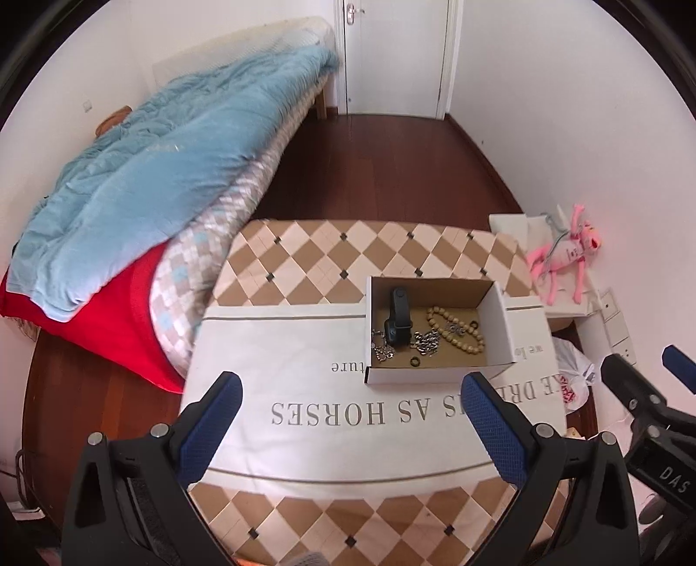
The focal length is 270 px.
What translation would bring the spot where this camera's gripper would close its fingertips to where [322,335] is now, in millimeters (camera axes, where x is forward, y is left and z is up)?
(241, 38, -20)

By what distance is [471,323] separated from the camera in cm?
37.0

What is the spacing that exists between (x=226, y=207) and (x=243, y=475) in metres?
0.52

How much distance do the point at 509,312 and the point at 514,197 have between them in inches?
44.30

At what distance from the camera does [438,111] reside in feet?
6.12

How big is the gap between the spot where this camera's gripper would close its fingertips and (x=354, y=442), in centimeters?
21.5

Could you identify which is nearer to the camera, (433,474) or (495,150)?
(433,474)

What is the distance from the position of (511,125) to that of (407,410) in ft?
4.88

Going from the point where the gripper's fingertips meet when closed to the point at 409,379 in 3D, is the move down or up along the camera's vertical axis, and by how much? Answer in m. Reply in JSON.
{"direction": "down", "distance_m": 0.067}

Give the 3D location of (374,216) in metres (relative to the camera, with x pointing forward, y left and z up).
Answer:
(1.175, -0.110, 0.359)

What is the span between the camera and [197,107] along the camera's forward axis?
0.82 metres

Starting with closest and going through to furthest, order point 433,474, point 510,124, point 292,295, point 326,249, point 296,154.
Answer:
point 433,474 < point 292,295 < point 326,249 < point 510,124 < point 296,154

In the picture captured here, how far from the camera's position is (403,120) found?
1862mm

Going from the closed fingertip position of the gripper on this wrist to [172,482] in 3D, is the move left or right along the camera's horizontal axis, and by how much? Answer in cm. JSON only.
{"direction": "left", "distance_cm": 4.5}

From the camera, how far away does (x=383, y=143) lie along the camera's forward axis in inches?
63.00

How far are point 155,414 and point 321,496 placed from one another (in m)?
0.80

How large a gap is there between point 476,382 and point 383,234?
1.329ft

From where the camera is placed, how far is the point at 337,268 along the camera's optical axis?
43.4 centimetres

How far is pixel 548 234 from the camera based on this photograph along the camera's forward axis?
0.80 metres

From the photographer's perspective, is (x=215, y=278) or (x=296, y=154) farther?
(x=296, y=154)

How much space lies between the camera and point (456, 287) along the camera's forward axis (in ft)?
1.14

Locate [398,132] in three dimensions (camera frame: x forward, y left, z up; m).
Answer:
(1.713, -0.361, 1.222)

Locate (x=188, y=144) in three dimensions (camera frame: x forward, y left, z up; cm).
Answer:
(41.7, 33.9, 31.7)

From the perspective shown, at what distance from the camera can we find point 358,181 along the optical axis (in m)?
1.33

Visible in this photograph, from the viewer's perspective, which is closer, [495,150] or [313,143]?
[495,150]

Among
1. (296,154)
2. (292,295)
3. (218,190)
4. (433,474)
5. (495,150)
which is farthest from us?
(296,154)

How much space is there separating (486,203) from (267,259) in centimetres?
127.9
